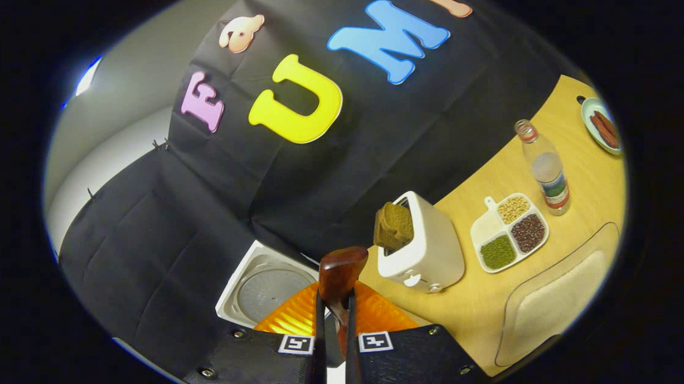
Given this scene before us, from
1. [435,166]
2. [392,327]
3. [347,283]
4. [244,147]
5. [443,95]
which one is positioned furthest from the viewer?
[244,147]

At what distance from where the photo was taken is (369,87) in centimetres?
55.8

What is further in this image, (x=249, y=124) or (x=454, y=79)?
(x=249, y=124)

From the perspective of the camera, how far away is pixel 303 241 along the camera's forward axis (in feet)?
3.288

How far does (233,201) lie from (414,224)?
3.232 ft

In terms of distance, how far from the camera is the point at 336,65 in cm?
53.1

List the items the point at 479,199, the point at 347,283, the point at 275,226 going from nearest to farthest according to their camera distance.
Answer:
the point at 347,283 < the point at 479,199 < the point at 275,226

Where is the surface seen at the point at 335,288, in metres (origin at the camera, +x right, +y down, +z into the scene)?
(-0.003, 0.062, 0.098)

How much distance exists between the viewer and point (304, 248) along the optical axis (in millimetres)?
1031

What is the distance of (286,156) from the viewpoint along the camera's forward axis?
76.8 centimetres

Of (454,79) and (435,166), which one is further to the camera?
(435,166)

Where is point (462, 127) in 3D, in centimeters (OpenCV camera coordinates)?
(42.0, -25.4, 55.1)

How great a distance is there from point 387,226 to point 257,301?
0.348 meters

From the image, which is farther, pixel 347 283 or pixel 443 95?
pixel 443 95

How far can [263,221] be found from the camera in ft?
3.287

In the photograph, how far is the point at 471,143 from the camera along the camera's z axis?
57.1 centimetres

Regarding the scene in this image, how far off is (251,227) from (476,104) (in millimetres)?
1243

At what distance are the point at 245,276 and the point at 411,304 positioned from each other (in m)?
0.415

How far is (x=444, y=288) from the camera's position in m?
0.359

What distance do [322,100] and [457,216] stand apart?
610 mm

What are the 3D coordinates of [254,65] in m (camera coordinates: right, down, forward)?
(-0.343, -0.586, 0.570)

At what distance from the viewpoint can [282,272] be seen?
38.2cm

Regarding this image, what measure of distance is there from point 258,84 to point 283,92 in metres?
0.127
